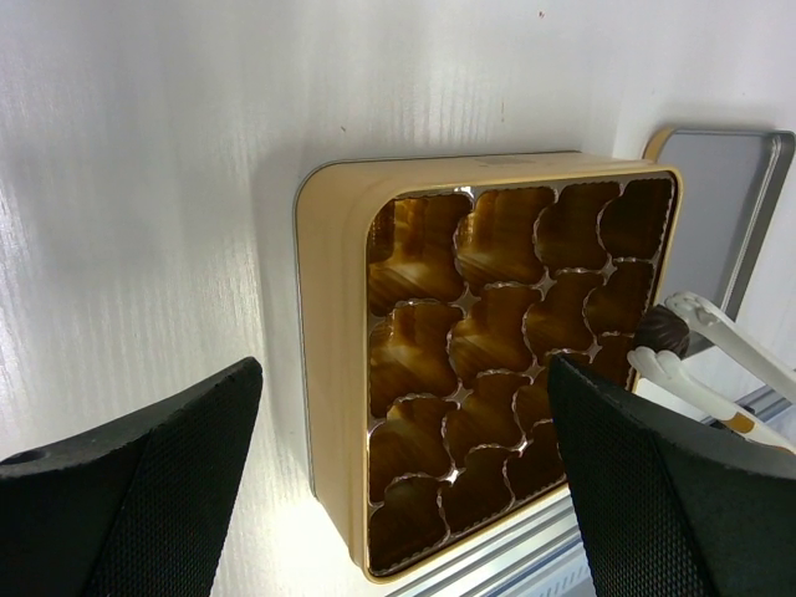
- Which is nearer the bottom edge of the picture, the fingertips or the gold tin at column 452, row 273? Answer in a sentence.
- The fingertips are closer to the bottom edge than the gold tin at column 452, row 273.
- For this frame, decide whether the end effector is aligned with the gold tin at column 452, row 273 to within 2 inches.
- Yes.
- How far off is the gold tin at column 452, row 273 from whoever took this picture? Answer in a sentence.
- Seen from the camera, the gold tin at column 452, row 273 lies at a depth of 7.8 inches.
